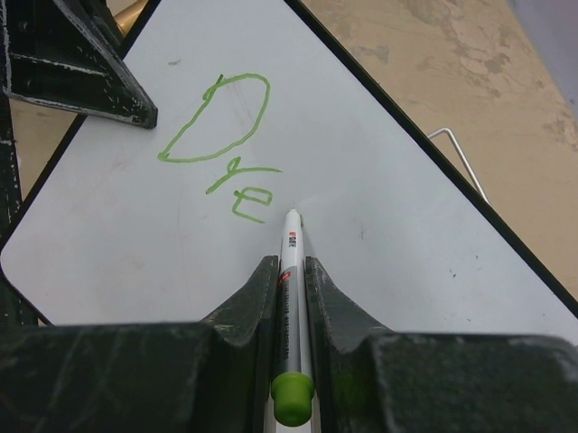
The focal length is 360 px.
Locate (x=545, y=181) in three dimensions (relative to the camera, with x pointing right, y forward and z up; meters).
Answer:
(0.322, 0.454, 0.053)

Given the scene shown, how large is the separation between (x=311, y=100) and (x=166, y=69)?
8.5cm

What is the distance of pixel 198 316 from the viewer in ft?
0.78

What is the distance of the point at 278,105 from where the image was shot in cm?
18.9

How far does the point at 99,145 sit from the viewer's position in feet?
0.73

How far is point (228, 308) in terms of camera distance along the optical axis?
3.58 inches

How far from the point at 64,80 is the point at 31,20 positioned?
0.03 metres

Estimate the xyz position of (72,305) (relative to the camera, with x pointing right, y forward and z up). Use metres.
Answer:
(-0.166, 0.262, -0.062)

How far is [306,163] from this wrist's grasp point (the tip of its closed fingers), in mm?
67

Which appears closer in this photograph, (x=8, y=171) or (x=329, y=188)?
(x=329, y=188)

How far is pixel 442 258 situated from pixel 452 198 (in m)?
0.03

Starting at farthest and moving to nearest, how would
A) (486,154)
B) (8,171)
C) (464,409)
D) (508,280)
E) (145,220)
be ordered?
(486,154), (8,171), (145,220), (508,280), (464,409)

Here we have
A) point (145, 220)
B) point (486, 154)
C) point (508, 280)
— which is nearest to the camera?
point (508, 280)

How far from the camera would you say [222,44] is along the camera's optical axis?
0.19 metres

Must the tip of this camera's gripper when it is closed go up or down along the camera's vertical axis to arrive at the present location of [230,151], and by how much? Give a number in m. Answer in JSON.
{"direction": "up", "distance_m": 0.058}

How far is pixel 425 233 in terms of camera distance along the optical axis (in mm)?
189

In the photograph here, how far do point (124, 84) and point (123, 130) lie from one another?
2.9cm

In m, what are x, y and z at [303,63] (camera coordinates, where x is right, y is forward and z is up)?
(0.004, 0.181, 0.081)

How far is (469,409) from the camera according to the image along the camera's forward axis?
3.0 cm

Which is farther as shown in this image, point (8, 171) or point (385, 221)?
point (8, 171)

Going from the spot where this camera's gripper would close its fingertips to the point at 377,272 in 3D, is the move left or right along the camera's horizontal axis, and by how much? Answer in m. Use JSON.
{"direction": "right", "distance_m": 0.047}

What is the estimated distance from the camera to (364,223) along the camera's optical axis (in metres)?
0.20

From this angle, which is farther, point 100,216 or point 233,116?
point 100,216

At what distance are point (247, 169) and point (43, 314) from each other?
0.682ft

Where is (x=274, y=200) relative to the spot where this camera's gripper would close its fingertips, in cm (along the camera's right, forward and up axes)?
(-1.1, 5.5, 3.0)

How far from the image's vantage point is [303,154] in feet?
0.63
